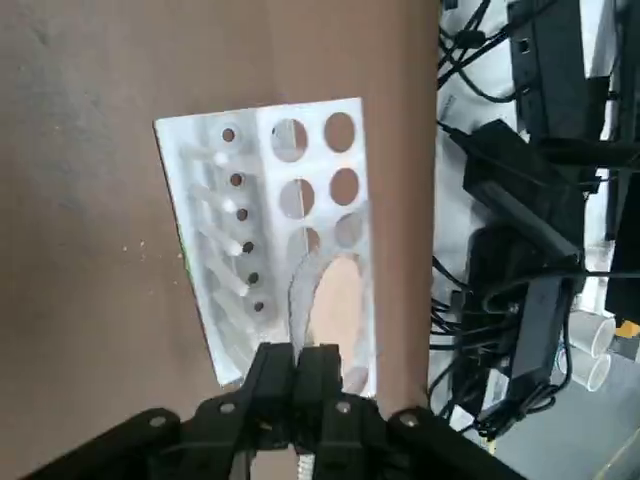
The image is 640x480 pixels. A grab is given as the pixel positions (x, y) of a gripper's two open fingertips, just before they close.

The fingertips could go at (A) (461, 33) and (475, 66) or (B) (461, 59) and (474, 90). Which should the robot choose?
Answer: A

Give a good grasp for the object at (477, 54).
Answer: [[460, 36], [470, 66]]

